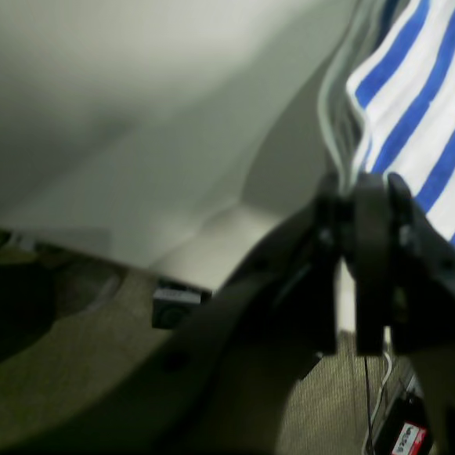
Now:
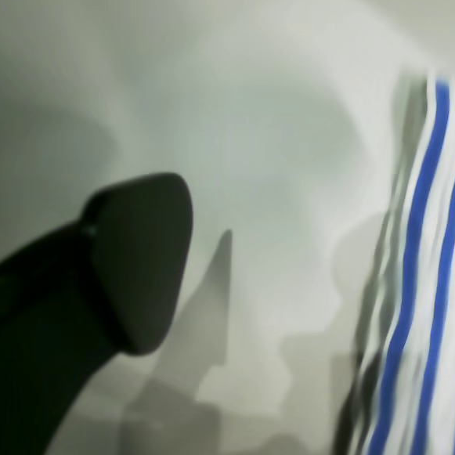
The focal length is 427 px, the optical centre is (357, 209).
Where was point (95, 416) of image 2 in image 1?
out of view
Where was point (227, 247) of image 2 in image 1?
out of view
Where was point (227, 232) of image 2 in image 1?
out of view
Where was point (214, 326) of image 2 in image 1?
out of view
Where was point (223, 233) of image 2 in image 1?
out of view
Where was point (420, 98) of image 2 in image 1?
out of view
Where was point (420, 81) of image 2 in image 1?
out of view
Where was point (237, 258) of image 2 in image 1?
out of view
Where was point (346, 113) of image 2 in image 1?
out of view
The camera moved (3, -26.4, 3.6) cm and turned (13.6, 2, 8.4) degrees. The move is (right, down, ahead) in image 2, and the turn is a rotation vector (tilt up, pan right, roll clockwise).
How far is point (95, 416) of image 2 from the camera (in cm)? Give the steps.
Same point in image 1: out of view, so can't triangulate
Depth by eye: about 14.8 cm
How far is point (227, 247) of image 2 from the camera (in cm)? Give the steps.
Same point in image 1: out of view, so can't triangulate
Depth by eye: about 16.3 cm
